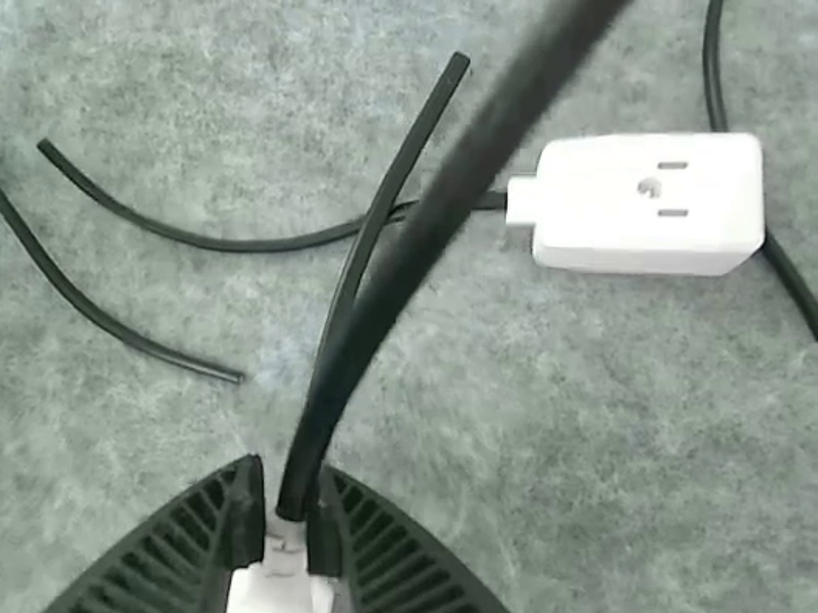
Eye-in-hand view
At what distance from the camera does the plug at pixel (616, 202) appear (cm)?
16.8
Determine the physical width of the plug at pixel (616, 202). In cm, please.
3.3
